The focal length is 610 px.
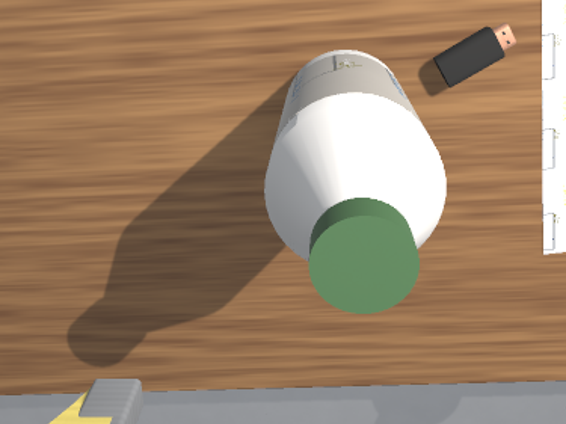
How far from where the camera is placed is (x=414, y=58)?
31.8 cm

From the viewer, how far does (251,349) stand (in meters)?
0.396

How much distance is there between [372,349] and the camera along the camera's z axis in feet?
1.281

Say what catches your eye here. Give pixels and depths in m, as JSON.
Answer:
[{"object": "bottle", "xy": [350, 169], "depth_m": 0.185}, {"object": "plug", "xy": [474, 53], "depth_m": 0.302}]

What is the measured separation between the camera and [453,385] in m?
1.158

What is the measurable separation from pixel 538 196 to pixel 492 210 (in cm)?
2.6

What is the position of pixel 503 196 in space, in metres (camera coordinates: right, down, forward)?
(0.126, -0.009, 0.345)

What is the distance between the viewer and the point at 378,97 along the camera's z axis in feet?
0.713

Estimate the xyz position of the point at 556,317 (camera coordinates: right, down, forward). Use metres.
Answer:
(0.168, 0.065, 0.373)

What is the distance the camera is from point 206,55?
0.324 metres

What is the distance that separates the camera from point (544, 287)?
366 millimetres

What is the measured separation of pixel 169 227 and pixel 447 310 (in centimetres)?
17.7

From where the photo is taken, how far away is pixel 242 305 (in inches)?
15.10
